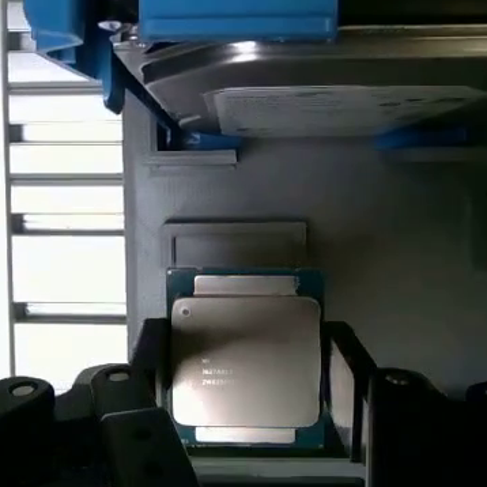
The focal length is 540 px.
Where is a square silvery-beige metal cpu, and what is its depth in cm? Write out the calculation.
Position in the image: (246, 353)
Endpoints: (246, 297), (246, 427)
Apparent size = 427 - 297 = 130 px
Real size ≈ 3.5 cm
Depth = focal length * real size / apparent size = 540 * 3.5 / 130 = 14.5 cm
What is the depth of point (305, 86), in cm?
10.1
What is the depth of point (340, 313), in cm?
22.3
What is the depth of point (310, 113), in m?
0.140
